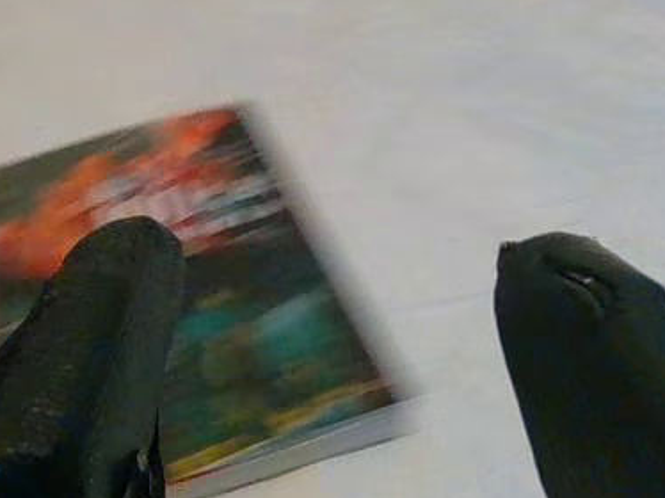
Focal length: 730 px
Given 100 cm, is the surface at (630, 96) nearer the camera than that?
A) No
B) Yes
B
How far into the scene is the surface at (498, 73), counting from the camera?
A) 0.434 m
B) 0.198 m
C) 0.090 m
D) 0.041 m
A
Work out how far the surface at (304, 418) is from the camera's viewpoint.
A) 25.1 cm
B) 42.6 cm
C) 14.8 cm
A
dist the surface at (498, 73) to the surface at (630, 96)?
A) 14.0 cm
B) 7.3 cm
B
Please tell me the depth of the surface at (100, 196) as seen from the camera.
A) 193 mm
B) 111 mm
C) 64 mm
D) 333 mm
D
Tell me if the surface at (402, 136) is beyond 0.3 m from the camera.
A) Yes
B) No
A
